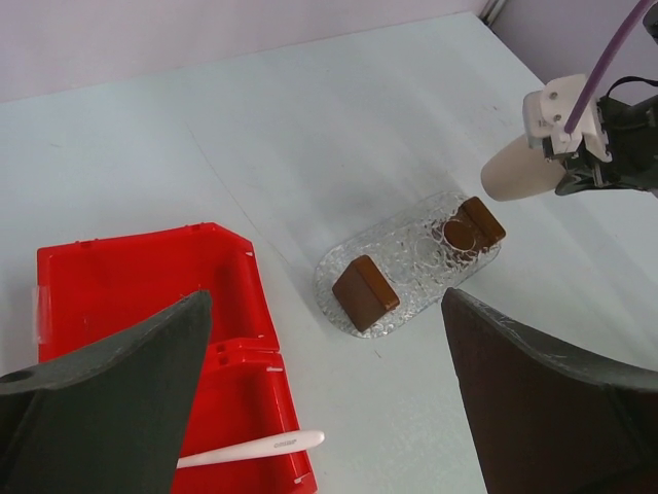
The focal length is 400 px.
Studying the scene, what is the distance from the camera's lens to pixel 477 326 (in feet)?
0.380

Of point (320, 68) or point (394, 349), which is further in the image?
point (320, 68)

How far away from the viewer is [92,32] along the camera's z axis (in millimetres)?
444

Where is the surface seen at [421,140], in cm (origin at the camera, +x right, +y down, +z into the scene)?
(13.4, -16.6, 60.8)

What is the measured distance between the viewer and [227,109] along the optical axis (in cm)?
53.5

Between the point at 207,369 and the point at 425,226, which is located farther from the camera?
the point at 425,226

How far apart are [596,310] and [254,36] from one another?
613mm

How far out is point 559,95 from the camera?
308 mm

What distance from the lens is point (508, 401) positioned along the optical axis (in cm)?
9.6

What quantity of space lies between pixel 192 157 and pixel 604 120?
427 millimetres

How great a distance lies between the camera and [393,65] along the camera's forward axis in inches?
26.59

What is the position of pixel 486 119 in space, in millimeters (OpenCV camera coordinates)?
(261, -220, 676)

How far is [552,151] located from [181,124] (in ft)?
1.374

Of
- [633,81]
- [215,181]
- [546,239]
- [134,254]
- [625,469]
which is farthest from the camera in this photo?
[633,81]

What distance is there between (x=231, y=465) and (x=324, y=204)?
302 millimetres

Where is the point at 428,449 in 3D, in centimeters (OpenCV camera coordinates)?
(9.6, 19.8, 39.8)

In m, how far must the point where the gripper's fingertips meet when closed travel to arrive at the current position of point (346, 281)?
0.258

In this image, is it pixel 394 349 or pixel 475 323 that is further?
pixel 394 349

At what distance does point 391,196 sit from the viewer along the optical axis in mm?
541

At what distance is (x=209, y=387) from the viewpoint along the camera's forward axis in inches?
13.99

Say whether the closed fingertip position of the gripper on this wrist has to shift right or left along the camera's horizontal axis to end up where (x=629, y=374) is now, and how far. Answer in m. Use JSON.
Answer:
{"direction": "right", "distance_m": 0.058}

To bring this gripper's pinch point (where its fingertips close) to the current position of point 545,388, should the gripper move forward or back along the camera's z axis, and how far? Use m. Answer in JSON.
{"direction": "back", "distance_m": 0.071}

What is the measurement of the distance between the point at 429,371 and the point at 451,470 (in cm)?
9.8

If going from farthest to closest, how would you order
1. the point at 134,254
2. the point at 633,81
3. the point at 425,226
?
the point at 633,81, the point at 425,226, the point at 134,254

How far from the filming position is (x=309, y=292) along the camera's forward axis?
0.444m

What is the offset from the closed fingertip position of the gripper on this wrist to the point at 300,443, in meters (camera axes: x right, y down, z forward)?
(-0.023, 0.136, 0.169)

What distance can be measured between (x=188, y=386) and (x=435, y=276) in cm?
40.9
